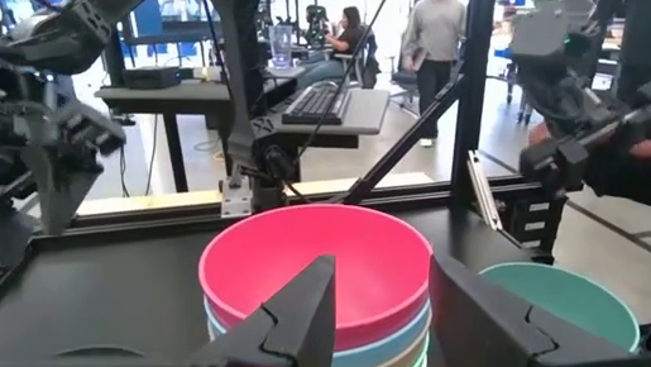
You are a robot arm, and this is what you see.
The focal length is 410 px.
how far away is the surface at [594, 257] from the camera in this shot

It's roughly 2094 mm from the lens.

Depth reading at the surface at [146, 353]?

It's roughly 430 mm from the lens.

the surface at [449, 106] vs the surface at [631, 220], which is further away

I'd go with the surface at [631, 220].

